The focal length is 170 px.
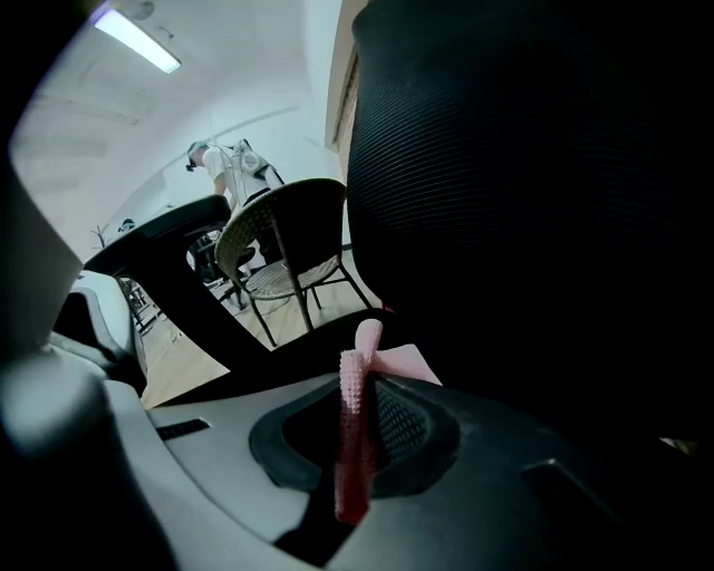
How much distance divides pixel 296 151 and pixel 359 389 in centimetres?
270.1

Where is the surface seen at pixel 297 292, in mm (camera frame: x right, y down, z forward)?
(-208, 21, 538)

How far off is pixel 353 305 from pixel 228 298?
161.1cm

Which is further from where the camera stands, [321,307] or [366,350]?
[321,307]

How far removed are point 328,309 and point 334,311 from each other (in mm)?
55

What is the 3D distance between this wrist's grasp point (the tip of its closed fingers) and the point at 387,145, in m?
0.170

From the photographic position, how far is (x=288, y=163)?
6.176ft

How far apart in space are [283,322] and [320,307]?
0.290 m

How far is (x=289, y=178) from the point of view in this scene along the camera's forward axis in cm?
197.0

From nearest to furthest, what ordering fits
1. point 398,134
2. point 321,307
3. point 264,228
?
point 398,134 → point 264,228 → point 321,307

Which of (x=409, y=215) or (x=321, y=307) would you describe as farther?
(x=321, y=307)

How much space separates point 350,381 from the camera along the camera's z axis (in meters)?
0.087

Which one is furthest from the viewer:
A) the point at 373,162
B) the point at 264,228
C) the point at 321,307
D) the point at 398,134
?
the point at 321,307

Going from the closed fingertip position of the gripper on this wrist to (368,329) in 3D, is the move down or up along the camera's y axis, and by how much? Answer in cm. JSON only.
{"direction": "up", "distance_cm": 2.2}

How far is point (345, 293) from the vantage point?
1.318m

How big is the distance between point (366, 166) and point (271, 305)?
149.8cm

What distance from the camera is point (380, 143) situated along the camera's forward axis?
116 mm

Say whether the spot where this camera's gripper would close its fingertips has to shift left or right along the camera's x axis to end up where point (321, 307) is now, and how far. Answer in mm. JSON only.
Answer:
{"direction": "left", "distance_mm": 274}

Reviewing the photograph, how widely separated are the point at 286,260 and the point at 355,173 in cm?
37.6

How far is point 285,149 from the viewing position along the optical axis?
1797 millimetres

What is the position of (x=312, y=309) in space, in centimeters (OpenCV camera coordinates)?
(-34.4, 16.9, 119.8)

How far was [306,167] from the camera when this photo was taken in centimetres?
194.5

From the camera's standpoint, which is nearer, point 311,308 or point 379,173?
point 379,173

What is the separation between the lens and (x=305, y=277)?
2.024 ft

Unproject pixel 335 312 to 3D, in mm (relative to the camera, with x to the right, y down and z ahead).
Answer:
(-170, 181, 1133)

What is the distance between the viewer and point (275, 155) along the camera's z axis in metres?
1.804

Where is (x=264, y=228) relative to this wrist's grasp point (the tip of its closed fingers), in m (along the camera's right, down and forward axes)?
(-0.241, -0.205, 0.286)
